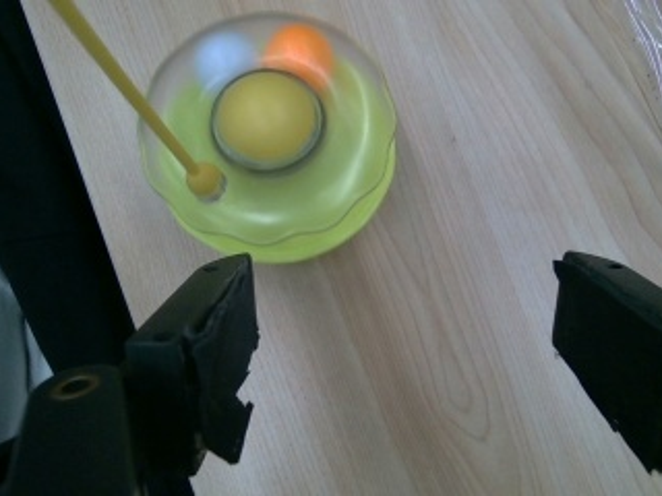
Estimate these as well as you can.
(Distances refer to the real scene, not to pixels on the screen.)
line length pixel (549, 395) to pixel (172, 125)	18.3 centimetres
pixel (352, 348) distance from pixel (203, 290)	11.8 centimetres
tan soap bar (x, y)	not in view
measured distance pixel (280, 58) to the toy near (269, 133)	2.8 centimetres
